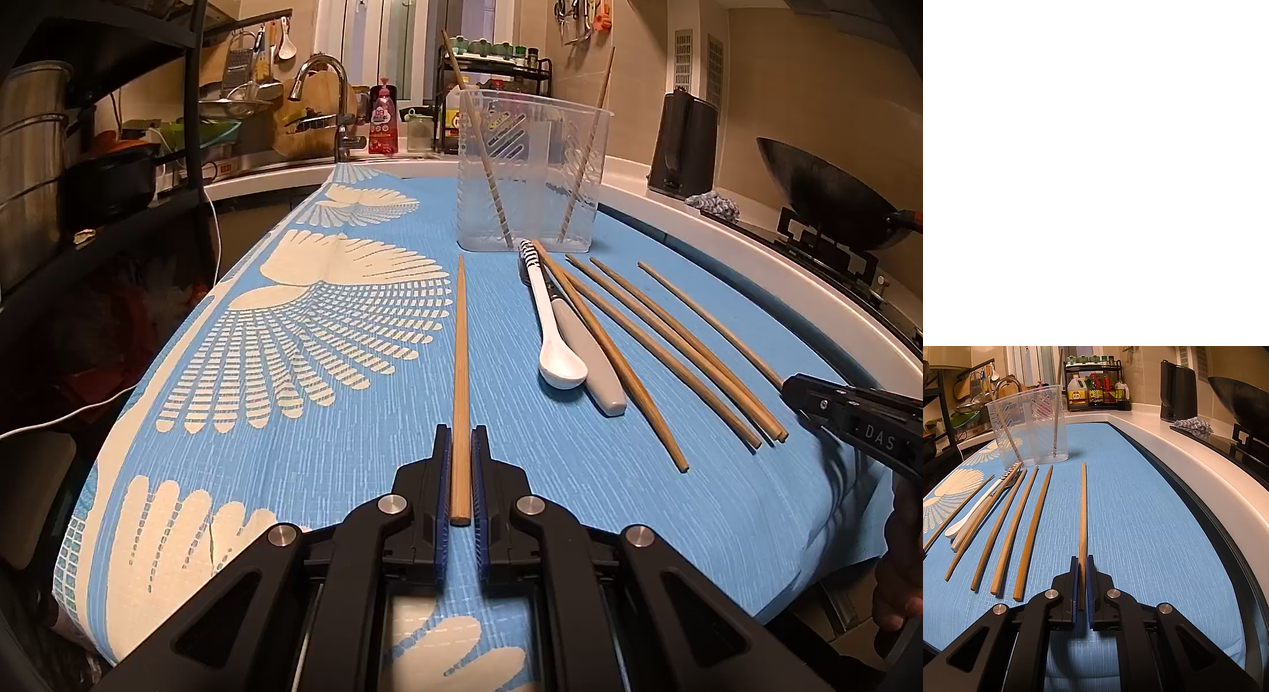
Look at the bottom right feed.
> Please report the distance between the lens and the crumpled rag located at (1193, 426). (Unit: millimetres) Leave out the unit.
418
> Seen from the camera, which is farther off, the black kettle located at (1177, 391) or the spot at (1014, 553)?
black kettle located at (1177, 391)
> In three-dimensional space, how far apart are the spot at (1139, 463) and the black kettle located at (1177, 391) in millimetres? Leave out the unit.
416
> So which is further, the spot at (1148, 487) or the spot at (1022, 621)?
spot at (1148, 487)
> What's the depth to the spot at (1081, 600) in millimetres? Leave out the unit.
106
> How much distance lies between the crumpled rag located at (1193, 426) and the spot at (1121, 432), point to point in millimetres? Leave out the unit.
251
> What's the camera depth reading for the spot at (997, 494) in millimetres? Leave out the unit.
206
